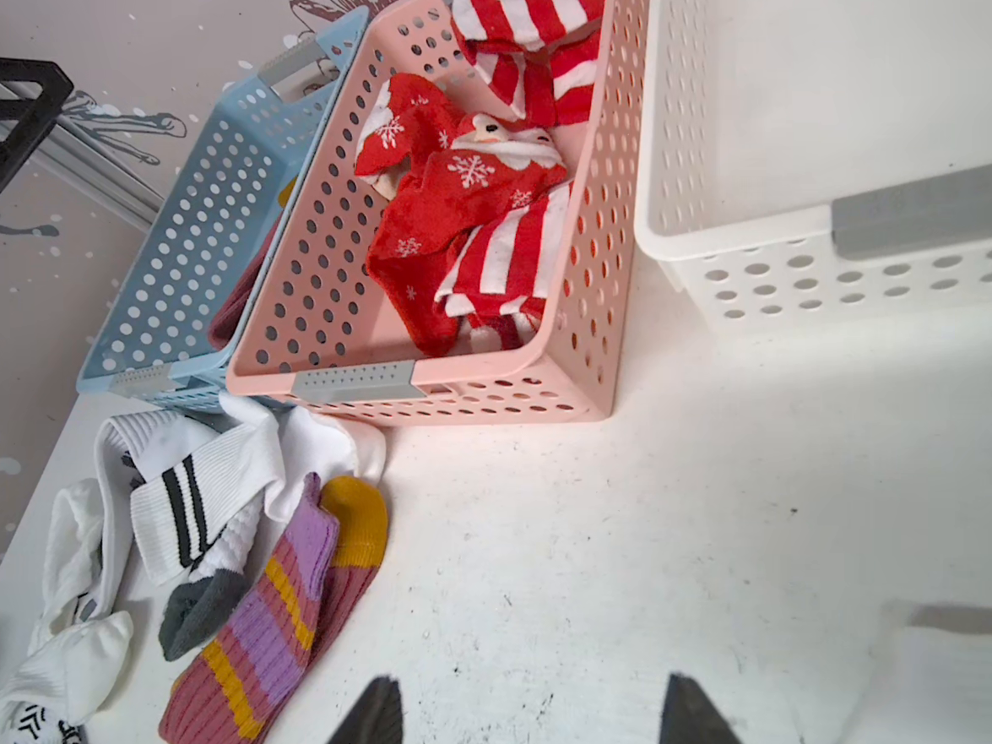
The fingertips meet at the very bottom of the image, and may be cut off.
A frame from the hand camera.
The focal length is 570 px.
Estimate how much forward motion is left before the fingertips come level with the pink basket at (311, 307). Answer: about 28.4 cm
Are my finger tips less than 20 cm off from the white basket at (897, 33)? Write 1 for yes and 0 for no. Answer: 0
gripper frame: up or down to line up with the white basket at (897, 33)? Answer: up
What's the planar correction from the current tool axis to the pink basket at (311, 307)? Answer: 14.0 cm to the left, 3.6 cm down
